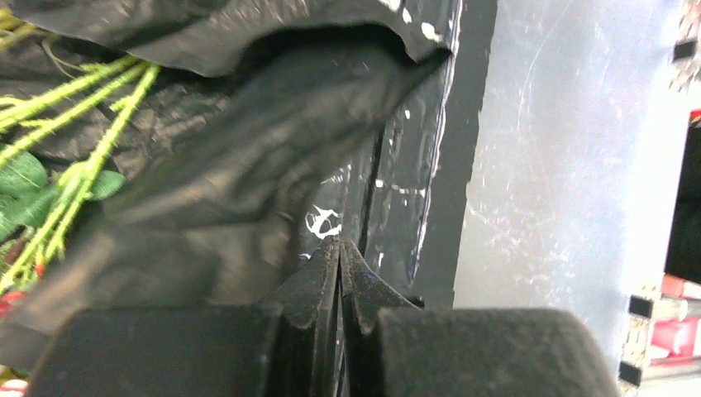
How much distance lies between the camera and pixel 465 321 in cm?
3.3

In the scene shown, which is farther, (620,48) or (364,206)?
(620,48)

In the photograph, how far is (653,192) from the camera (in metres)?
0.571

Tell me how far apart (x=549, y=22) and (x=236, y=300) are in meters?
0.481

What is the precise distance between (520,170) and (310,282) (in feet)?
1.355

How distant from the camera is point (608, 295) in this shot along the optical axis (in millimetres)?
539

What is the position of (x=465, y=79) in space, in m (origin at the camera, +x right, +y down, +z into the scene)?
(0.133, -0.134, 0.390)

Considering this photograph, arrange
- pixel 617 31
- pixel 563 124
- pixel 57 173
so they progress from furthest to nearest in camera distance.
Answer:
pixel 617 31
pixel 563 124
pixel 57 173

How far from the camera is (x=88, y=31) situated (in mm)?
190

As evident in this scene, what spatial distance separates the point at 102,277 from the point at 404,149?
277 mm

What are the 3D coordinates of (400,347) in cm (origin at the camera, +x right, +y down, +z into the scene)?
(0.5, 1.3, 3.1)

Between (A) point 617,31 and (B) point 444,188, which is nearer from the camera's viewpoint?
(B) point 444,188

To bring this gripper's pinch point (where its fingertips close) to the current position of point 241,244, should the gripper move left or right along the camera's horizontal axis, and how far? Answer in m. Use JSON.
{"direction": "left", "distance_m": 0.079}

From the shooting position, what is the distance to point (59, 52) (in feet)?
0.753

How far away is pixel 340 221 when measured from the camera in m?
0.339

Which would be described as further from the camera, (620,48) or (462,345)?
(620,48)

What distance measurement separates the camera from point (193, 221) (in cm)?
26.1

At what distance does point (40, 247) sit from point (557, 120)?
542 millimetres

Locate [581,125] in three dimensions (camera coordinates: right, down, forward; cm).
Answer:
(32.2, -10.4, 48.0)

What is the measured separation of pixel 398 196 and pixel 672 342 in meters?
0.621

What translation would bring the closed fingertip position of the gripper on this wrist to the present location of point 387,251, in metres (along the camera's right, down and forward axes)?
(0.047, 0.033, 0.217)

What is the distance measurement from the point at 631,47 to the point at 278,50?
533mm

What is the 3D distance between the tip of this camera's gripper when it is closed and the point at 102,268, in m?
0.167

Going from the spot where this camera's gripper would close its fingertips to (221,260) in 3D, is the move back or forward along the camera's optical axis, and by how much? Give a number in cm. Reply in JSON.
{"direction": "forward", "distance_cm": 12.4}

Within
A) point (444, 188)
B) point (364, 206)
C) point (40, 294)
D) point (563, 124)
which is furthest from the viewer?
point (563, 124)

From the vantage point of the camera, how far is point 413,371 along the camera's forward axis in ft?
0.098

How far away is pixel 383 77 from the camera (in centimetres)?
34.0
